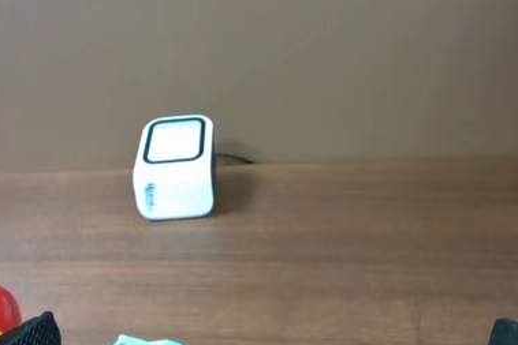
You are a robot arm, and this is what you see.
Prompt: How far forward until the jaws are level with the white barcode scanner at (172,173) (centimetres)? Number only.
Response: 38.4

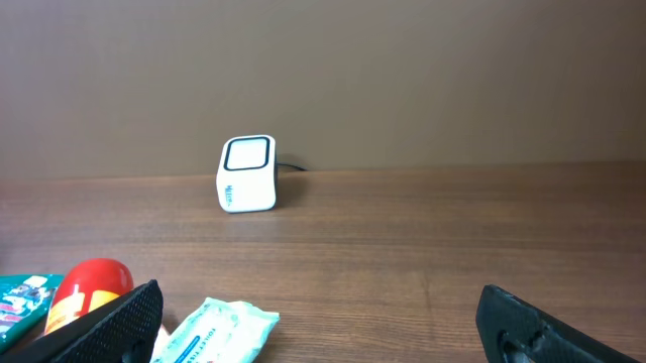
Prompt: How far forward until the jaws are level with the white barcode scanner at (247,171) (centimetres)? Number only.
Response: 39.5

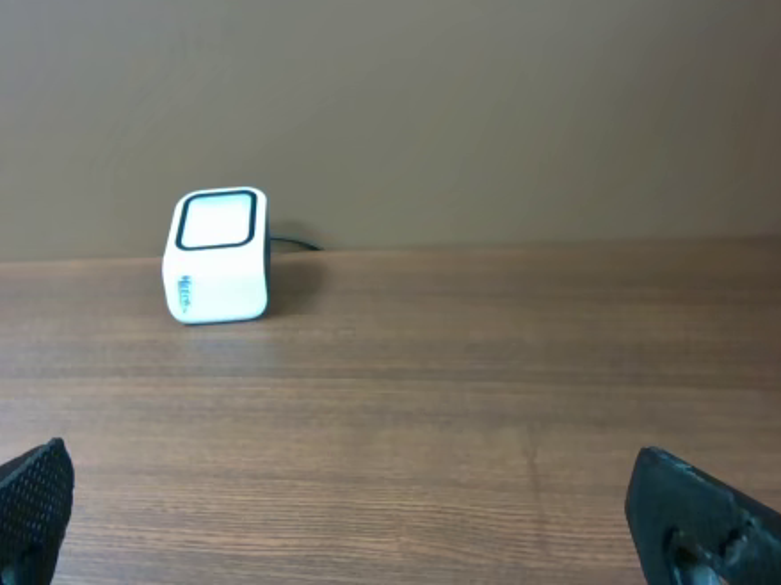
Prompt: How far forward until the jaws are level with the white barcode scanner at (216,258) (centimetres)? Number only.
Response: 38.7

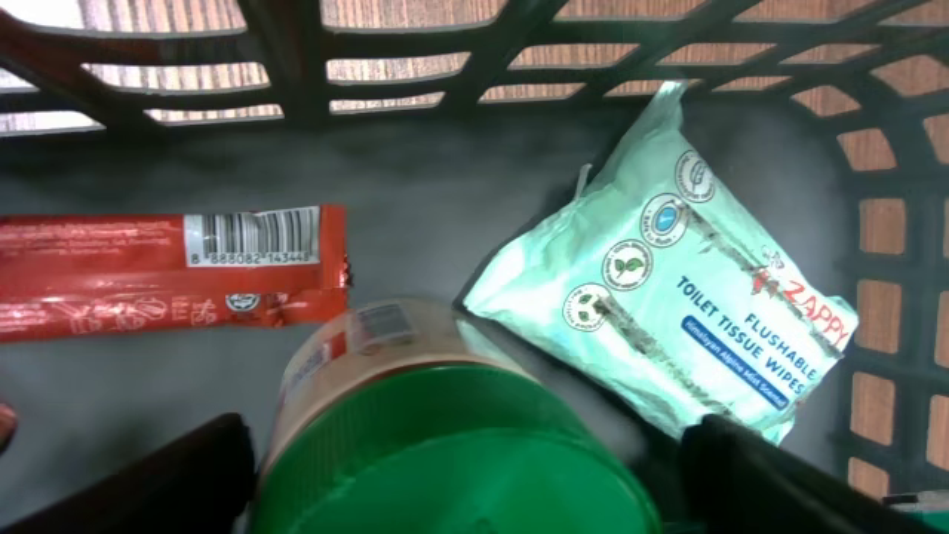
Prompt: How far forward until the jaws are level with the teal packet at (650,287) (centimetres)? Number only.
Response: 4.7

